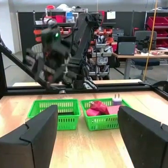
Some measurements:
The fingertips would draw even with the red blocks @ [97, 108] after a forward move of 13.0 inches.
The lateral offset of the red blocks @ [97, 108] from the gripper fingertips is 2.7 inches to the right.
